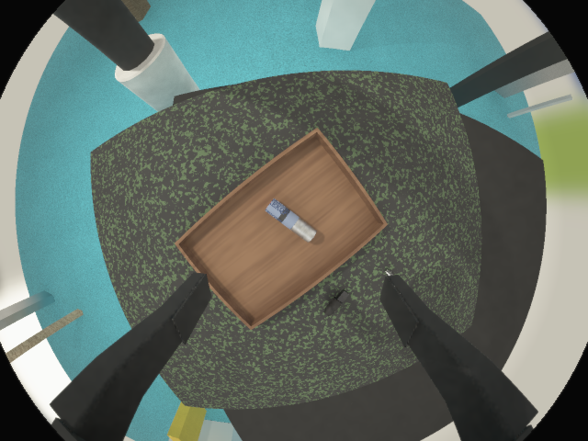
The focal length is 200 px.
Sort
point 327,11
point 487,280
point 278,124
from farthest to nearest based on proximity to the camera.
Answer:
point 327,11 → point 487,280 → point 278,124

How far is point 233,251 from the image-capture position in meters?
0.187

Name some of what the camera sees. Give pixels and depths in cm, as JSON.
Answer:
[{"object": "plug", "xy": [335, 302], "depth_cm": 19.2}, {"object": "battery", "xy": [290, 220], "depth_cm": 17.5}, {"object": "tray", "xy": [269, 251], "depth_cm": 19.0}]

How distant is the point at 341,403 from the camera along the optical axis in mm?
223

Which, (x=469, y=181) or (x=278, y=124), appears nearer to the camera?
(x=278, y=124)

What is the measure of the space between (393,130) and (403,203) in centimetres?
8.7

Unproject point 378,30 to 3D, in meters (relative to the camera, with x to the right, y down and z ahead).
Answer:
(0.714, -1.611, 1.013)

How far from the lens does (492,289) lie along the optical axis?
23.5cm

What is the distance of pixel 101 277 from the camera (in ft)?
3.251

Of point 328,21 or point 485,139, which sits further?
point 328,21

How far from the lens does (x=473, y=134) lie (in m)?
0.206

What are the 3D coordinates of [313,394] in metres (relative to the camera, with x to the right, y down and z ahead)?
(0.030, 0.261, 0.214)

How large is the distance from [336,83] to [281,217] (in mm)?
166

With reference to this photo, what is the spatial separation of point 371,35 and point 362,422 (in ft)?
6.985

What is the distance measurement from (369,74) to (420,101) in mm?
79

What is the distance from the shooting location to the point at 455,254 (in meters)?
0.214

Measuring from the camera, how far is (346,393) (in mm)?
221

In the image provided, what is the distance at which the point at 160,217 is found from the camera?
0.181m
